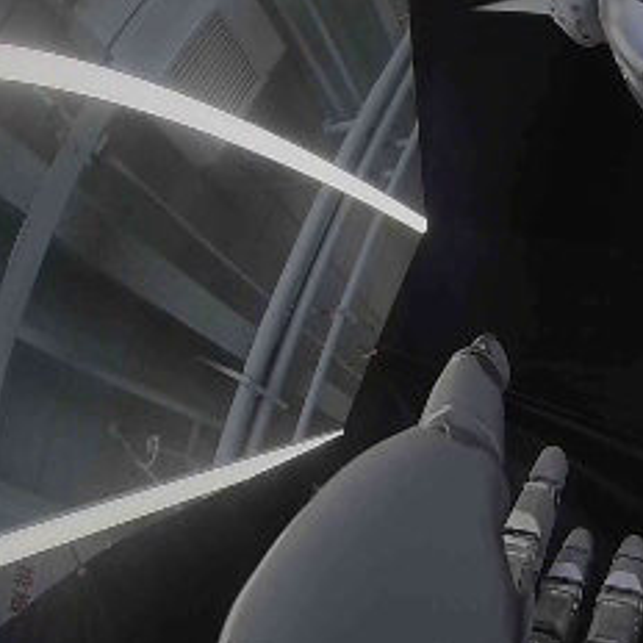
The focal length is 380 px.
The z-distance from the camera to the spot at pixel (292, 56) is 8.8 ft.
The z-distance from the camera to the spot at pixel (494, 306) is 4.8 ft.
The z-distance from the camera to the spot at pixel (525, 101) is 4.0 ft.
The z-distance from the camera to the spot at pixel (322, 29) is 8.5 ft.
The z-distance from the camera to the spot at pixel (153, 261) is 7.6 ft.
